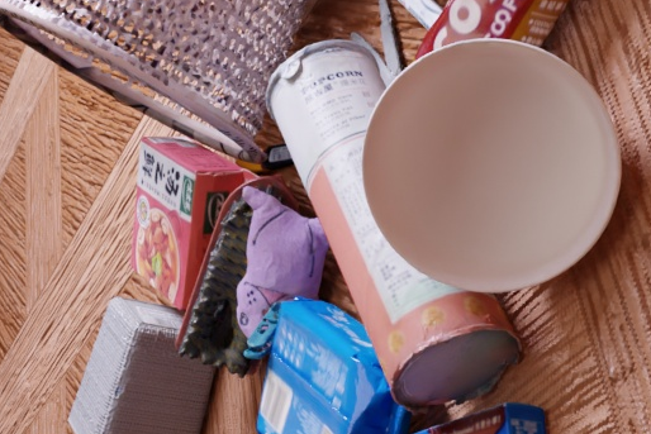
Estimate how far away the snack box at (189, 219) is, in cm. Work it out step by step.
Opposite edges: (229, 157), (156, 293)
Real size across the view ≈ 12.1 cm
Size in pixels = √((229 − 156)² + (293 − 157)²) = 154 px
Focal length ≈ 1160 px
Distance from the camera = focal length × real size / size in pixels = 1160 × 12.1 / 154 = 91.1 cm
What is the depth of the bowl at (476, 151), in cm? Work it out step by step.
Opposite edges: (362, 166), (621, 166)
Real size across the view ≈ 12.4 cm
Size in pixels = 621 − 362 = 259 px
Distance from the camera = focal length × real size / size in pixels = 1160 × 12.4 / 259 = 55.5 cm
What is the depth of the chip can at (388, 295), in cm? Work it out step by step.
Opposite edges: (310, 43), (469, 398)
Real size across the view ≈ 21.1 cm
Size in pixels = √((469 − 310)² + (398 − 43)²) = 389 px
Distance from the camera = focal length × real size / size in pixels = 1160 × 21.1 / 389 = 62.9 cm
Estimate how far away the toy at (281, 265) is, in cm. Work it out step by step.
Opposite edges: (266, 191), (258, 345)
Real size across the view ≈ 10.3 cm
Size in pixels = √((266 − 258)² + (345 − 191)²) = 154 px
Distance from the camera = focal length × real size / size in pixels = 1160 × 10.3 / 154 = 77.6 cm
